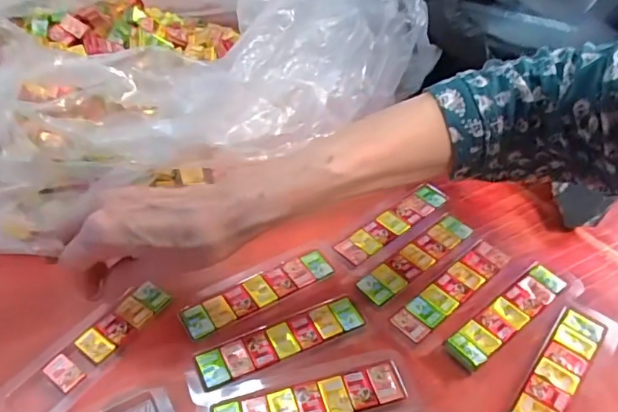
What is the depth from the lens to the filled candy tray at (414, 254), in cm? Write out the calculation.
Edges: (365, 296), (462, 222)
Actual size across the line of sight ≈ 9.9 cm
Size in the image = √((462 - 365)² + (296 - 222)²) = 122 px
Focal length ≈ 470 px
Depth = focal length × actual size / size in the image = 470 × 9.9 / 122 = 38.1 cm
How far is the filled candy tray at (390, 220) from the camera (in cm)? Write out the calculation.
Edges: (343, 257), (439, 190)
Actual size across the line of sight ≈ 10.0 cm
Size in the image = √((439 - 343)² + (257 - 190)²) = 117 px
Depth = focal length × actual size / size in the image = 470 × 10.0 / 117 = 40.2 cm
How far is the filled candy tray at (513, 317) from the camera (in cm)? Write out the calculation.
Edges: (455, 359), (554, 273)
Actual size across the line of sight ≈ 9.7 cm
Size in the image = √((554 - 455)² + (359 - 273)²) = 131 px
Depth = focal length × actual size / size in the image = 470 × 9.7 / 131 = 34.8 cm
